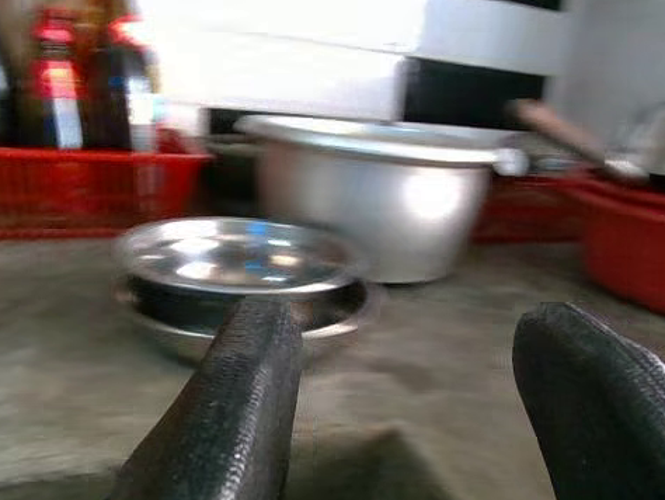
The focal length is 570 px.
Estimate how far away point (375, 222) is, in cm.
45.0
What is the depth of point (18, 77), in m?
0.51
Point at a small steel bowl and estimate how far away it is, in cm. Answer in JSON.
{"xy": [237, 257], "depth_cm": 40.7}
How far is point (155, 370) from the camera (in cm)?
31.6
